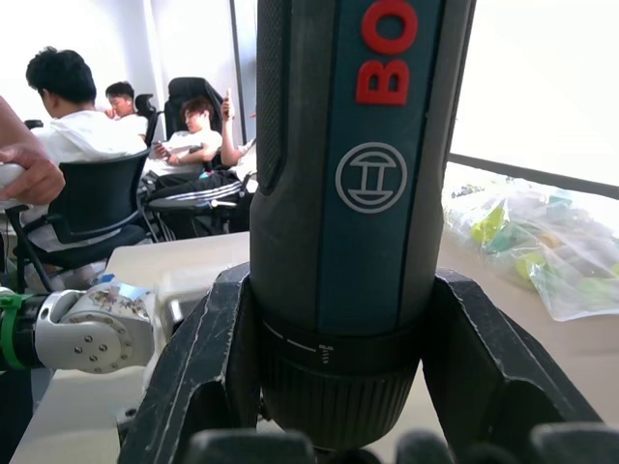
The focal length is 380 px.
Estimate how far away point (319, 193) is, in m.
0.062
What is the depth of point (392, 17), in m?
0.055
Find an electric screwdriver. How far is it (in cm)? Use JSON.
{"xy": [360, 76], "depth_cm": 5.7}
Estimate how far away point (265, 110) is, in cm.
6.4
